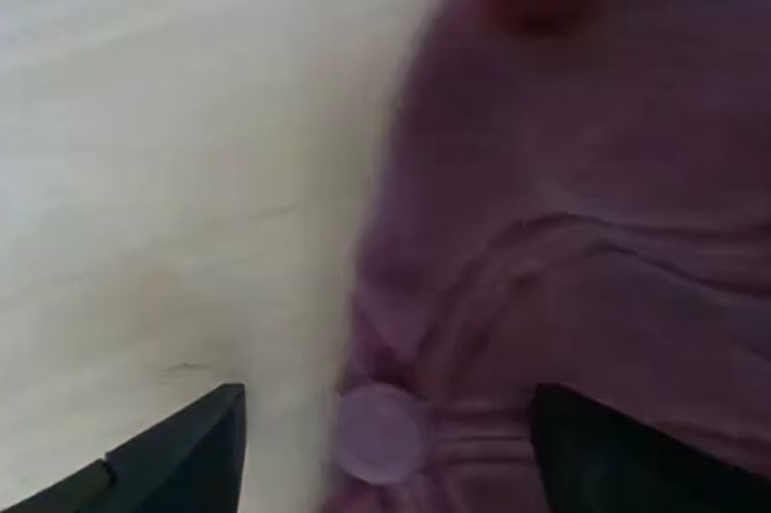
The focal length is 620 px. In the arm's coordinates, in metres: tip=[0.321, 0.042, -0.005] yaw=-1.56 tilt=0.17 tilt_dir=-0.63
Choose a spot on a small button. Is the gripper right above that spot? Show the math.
Small button: at (378, 430)
Where the gripper would land: (372, 410)
Offset right in the picture ≈ 0.000 m
Offset up in the picture ≈ -0.001 m
Picture right, in the arm's axes = (cos(yaw), sin(yaw)) = (cos(-1.56), sin(-1.56)) = (0.011, -1.000)
Picture up, in the arm's axes = (-sin(yaw), cos(yaw)) = (1.000, 0.011)
Move = offset right × picture right + offset up × picture up = 0.000 × (0.011, -1.000) + (-0.001) × (1.000, 0.011) = (-0.001, 0.000) m
Goal = tip + move = (0.321, 0.042) + (-0.001, 0.000) = (0.320, 0.042) m
Distance to move = √((-0.001)² + 0.000²) = 0.001 m
Lined up (within 0.02 m)? 0.001 < 0.02, so yes
